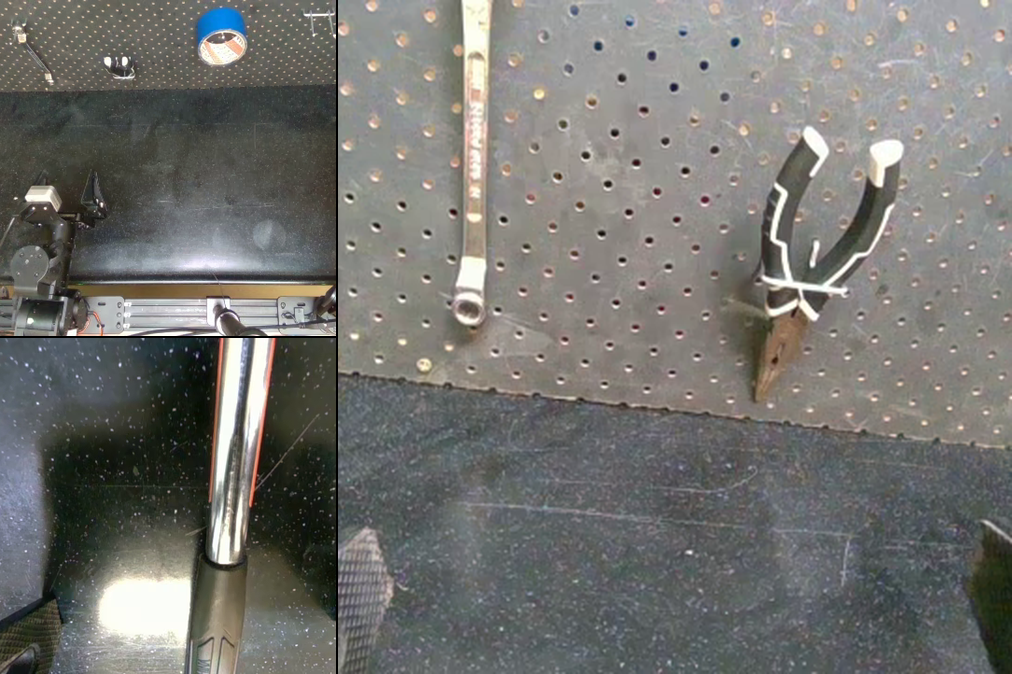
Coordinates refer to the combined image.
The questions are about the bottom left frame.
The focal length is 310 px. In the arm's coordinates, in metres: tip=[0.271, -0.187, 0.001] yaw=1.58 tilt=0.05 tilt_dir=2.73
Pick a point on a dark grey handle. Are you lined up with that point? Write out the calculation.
Dark grey handle: at (215, 619)
Where the gripper would land: (199, 602)
Error right in the picture: about 0.005 m
Error up in the picture: about 0.005 m, ignoring height (the point only appears below the landing spot because of the viewpoint)
Picture right, in the arm's axes = (cos(yaw), sin(yaw)) = (cos(1.58), sin(1.58)) = (-0.009, 1.000)
Picture up, in the arm's axes = (-sin(yaw), cos(yaw)) = (-1.000, -0.009)
Move = error right * picture right + error up * picture up = 0.005 * (-0.009, 1.000) + 0.005 * (-1.000, -0.009) = (-0.005, 0.005) m
Target = tip + move = (0.271, -0.187) + (-0.005, 0.005) = (0.266, -0.182) m
Distance to move = sqrt((-0.005)^2 + 0.005^2) = 0.007 m
Lined up (within 0.02 m)? 0.007 < 0.02, so yes
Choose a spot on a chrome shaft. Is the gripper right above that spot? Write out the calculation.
Chrome shaft: at (233, 442)
Where the gripper would land: (199, 602)
Error right in the picture: about 0.007 m
Error up in the picture: about 0.054 m
Picture right, in the arm's axes = (cos(yaw), sin(yaw)) = (cos(1.58), sin(1.58)) = (-0.009, 1.000)
Picture up, in the arm's axes = (-sin(yaw), cos(yaw)) = (-1.000, -0.009)
Move = error right * picture right + error up * picture up = 0.007 * (-0.009, 1.000) + 0.054 * (-1.000, -0.009) = (-0.054, 0.007) m
Target = tip + move = (0.271, -0.187) + (-0.054, 0.007) = (0.217, -0.180) m
Distance to move = sqrt((-0.054)^2 + 0.007^2) = 0.054 m
Lined up (within 0.02 m)? 0.054 >= 0.02, so no
